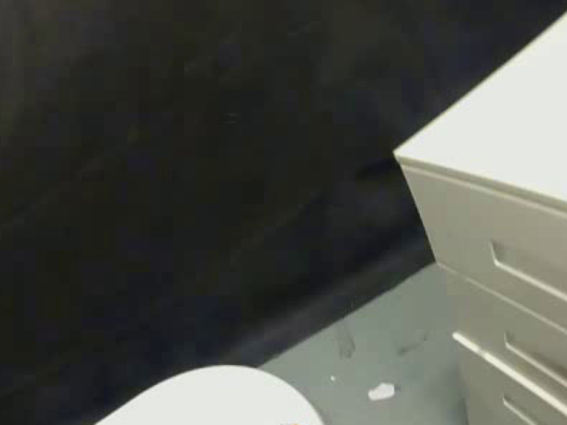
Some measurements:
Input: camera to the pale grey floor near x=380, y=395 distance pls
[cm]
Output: approximately 85.1 centimeters
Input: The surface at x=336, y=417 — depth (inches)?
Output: approximately 33.2 inches
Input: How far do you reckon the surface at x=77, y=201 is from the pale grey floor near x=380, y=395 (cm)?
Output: approximately 73.5 centimeters
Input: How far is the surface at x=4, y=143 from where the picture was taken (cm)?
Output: approximately 72.8 centimeters
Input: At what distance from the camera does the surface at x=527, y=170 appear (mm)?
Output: approximately 269 millimeters
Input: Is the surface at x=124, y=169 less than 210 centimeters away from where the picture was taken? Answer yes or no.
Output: yes
